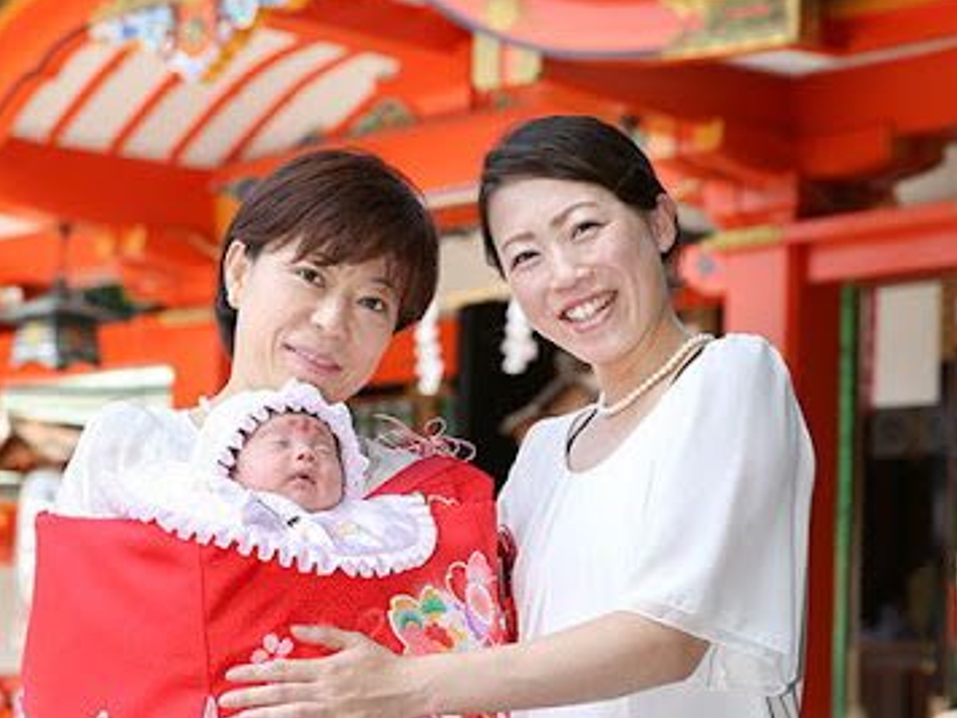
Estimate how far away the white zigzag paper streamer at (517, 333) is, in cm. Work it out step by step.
Endpoints: (515, 301), (508, 375)
Real span ≈ 32.1 cm
Apparent span = √((515 − 508)² + (375 − 301)²) = 74 px
Focal length ≈ 2050 px
Depth = focal length × real span ÷ apparent span = 2050 × 32.1 ÷ 74 = 889.3 cm
